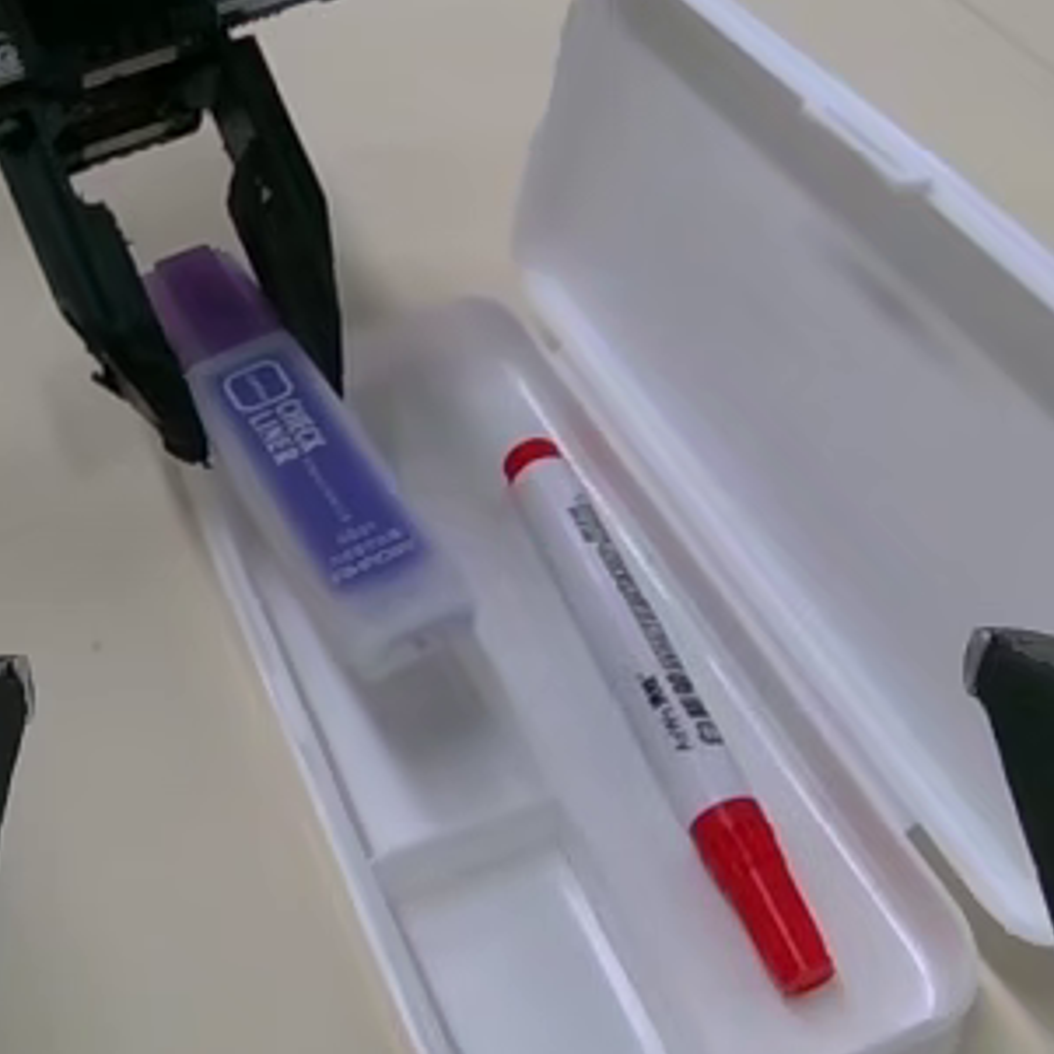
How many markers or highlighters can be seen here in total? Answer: Two
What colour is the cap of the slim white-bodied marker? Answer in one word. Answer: Red
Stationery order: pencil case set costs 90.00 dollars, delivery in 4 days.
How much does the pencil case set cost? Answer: 90.00 dollars
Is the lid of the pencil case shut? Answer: No, the lid is open.
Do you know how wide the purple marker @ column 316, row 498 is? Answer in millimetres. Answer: Approx. 26mm
